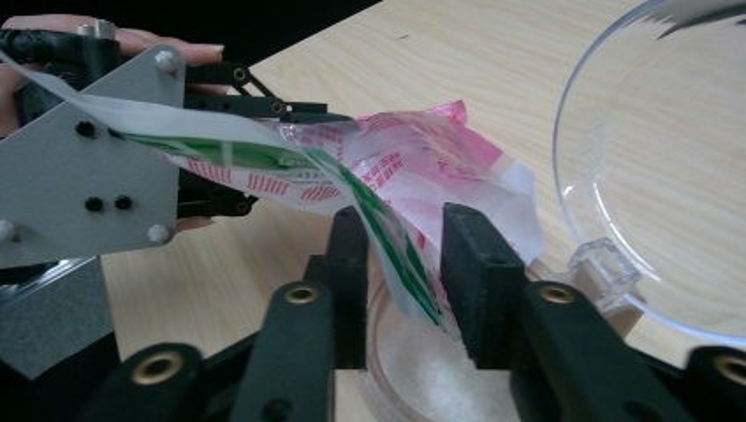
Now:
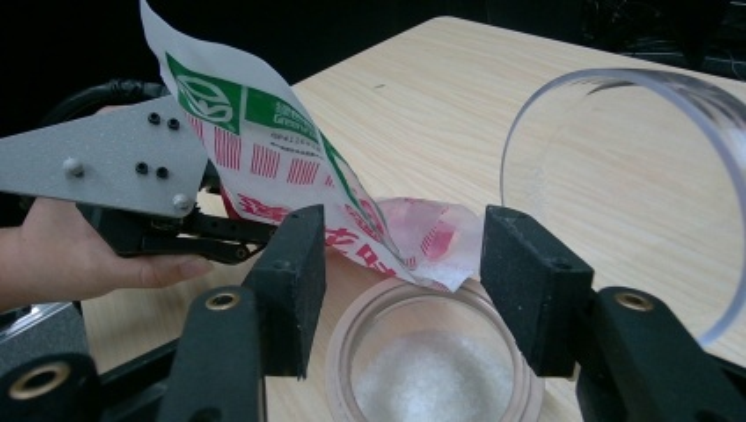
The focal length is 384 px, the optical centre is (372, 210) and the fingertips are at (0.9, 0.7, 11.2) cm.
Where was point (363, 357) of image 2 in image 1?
[386, 323]
